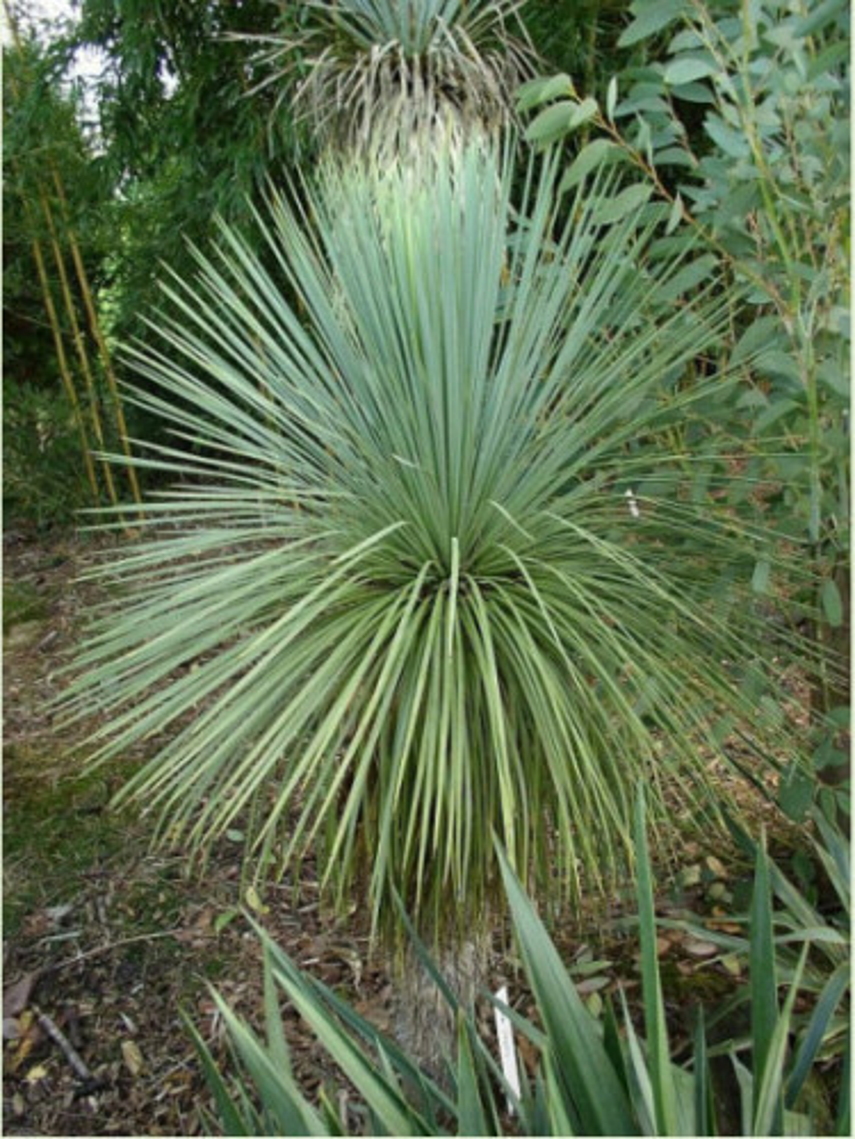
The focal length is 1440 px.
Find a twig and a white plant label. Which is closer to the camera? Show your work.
Twig: at (64, 1046), depth ≈ 220.3 cm
White plant label: at (507, 1044), depth ≈ 166.1 cm
Compare the depths: 166.1 < 220.3
Answer: white plant label
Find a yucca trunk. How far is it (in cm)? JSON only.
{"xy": [432, 1003], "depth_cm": 184.7}
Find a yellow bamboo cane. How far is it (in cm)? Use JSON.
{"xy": [99, 338], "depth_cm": 422.2}
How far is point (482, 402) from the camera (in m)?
1.844
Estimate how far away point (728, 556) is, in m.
1.794
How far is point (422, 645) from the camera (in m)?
1.649
